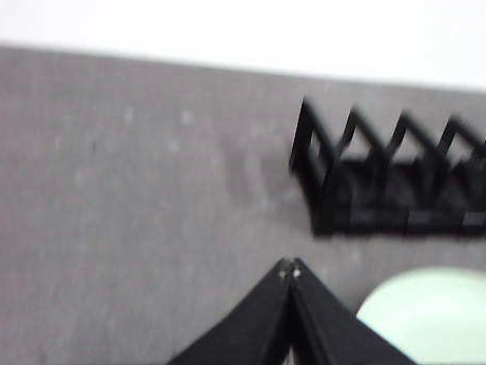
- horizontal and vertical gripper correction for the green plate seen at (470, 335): right: 12.7 cm, then down: 15.0 cm
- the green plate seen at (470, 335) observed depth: 33.7 cm
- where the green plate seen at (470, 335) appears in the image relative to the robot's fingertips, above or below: below
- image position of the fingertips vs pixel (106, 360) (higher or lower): higher
